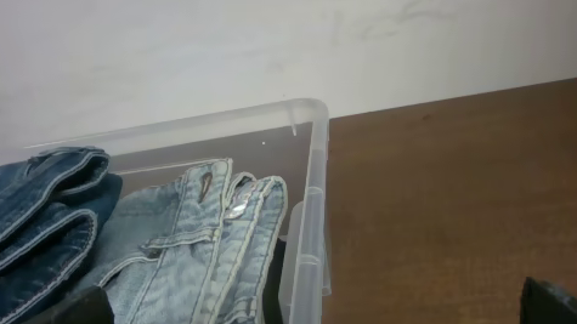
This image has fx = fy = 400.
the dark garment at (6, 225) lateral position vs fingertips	left 6.6 inches
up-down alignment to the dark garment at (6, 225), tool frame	down 2.1 inches
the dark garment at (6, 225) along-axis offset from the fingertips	4.5 inches
